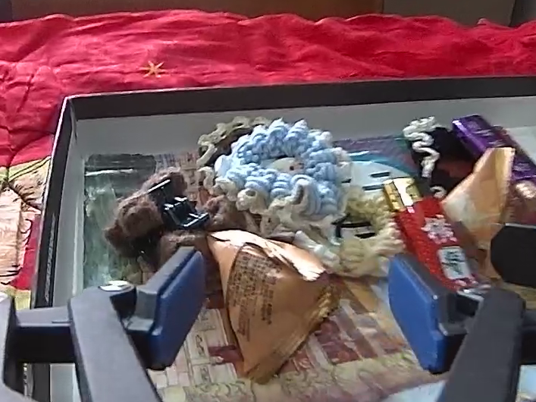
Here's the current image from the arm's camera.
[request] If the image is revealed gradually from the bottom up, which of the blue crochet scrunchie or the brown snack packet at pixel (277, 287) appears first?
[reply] the brown snack packet
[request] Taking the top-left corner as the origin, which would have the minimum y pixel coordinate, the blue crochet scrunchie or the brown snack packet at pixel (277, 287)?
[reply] the blue crochet scrunchie
